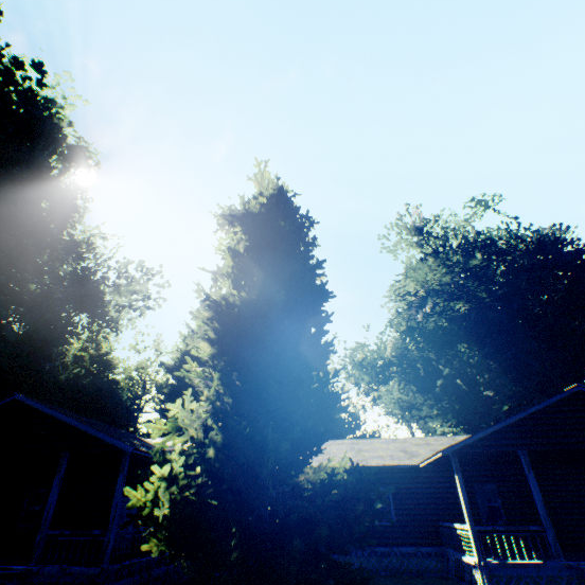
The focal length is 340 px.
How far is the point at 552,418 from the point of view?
13510mm

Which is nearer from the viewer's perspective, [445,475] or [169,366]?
[445,475]

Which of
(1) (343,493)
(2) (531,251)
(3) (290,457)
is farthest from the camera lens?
(2) (531,251)

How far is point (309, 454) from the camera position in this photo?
26.3 ft

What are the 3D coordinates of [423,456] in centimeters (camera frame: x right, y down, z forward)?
(681, 862, 1770)

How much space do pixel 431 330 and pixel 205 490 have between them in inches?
1016

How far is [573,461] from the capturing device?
16423 mm

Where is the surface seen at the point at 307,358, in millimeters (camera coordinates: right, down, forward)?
(353, 1614, 8117)

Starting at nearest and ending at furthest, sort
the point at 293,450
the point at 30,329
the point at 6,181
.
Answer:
the point at 293,450 → the point at 6,181 → the point at 30,329

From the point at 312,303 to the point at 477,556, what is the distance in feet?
35.0

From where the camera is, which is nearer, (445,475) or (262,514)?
(262,514)

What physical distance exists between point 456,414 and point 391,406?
34.0ft

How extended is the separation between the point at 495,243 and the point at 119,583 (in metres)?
37.0

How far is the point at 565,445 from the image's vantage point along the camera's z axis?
12952 mm

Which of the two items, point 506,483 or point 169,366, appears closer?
point 506,483

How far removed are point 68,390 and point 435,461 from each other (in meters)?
32.9

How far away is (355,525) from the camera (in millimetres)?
7564

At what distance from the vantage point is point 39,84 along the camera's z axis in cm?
1803

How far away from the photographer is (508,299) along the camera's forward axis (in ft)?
103

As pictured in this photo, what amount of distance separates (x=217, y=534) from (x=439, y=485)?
1424cm

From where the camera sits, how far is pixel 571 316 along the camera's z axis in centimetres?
2815

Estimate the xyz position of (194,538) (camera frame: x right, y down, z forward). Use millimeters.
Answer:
(-2044, 5129, 6747)

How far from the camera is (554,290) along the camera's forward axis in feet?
90.2
